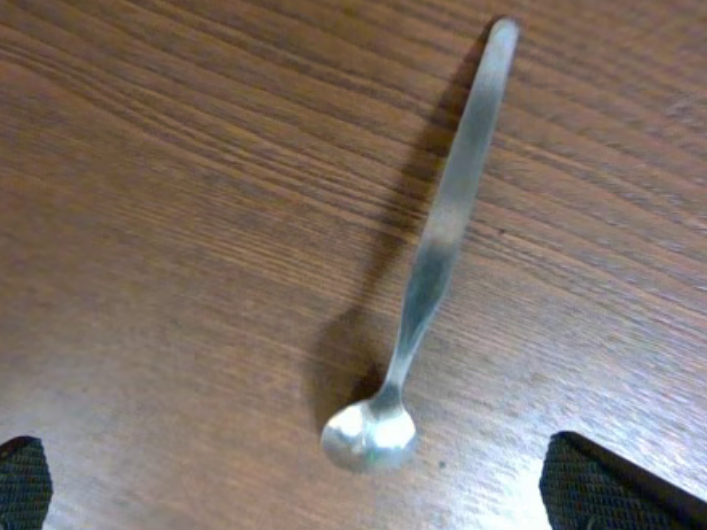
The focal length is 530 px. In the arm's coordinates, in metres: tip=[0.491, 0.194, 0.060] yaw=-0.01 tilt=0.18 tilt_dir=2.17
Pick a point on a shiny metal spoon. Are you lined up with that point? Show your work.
Shiny metal spoon: at (371, 430)
Spot straight below the gripper: (319, 324)
Gap right in the picture ≈ 0.016 m
Gap up in the picture ≈ -0.030 m
Picture right, in the arm's axes = (cos(yaw), sin(yaw)) = (cos(-0.01), sin(-0.01)) = (1.000, -0.010)
Picture up, in the arm's axes = (-sin(yaw), cos(yaw)) = (0.010, 1.000)
Move = gap right × picture right + gap up × picture up = 0.016 × (1.000, -0.010) + (-0.030) × (0.010, 1.000) = (0.016, -0.030) m
Goal = tip + move = (0.491, 0.194) + (0.016, -0.030) = (0.507, 0.164) m
Distance to move = √(0.016² + (-0.030)²) = 0.034 m
Lined up (within 0.02 m)? 0.034 ≥ 0.02, so no
